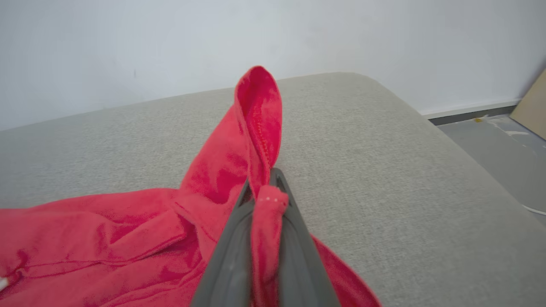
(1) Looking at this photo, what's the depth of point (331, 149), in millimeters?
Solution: 234 millimeters
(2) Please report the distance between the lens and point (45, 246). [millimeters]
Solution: 158 millimeters
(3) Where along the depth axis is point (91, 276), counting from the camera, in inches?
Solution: 6 inches
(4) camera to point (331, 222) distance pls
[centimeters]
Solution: 18 centimeters
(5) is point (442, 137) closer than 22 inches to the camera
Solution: Yep
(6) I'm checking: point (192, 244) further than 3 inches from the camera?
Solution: Yep
